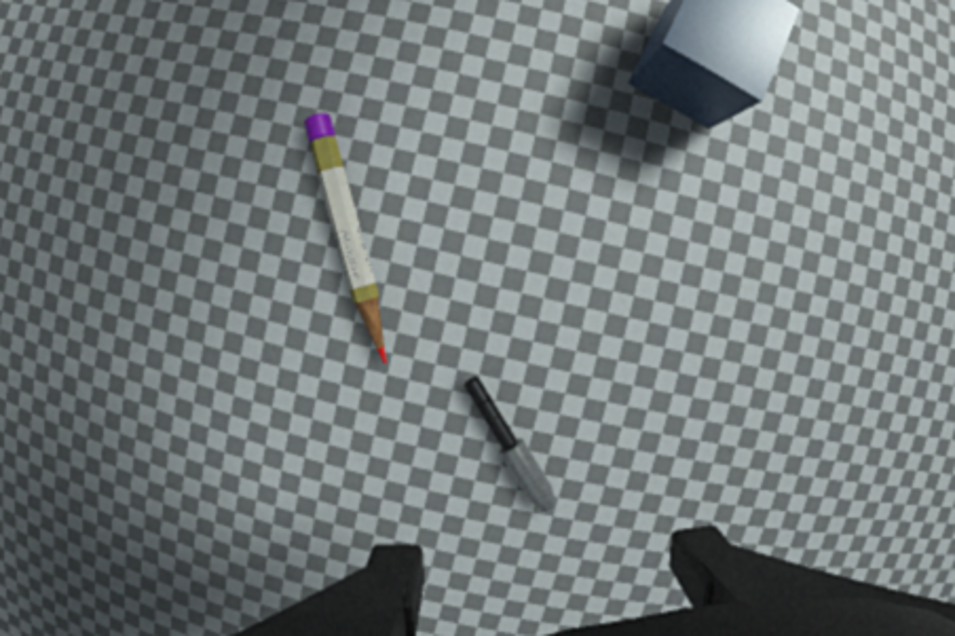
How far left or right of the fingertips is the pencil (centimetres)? Left by 6.0 cm.
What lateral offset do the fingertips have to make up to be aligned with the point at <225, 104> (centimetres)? Left by 11.3 cm.
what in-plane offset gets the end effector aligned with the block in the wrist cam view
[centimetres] Right by 6.3 cm; up by 11.4 cm.
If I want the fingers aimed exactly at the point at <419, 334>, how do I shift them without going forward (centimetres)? Left by 3.4 cm; up by 1.7 cm.
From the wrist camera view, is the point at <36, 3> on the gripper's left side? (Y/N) Y.
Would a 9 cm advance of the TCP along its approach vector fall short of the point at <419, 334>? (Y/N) Y.
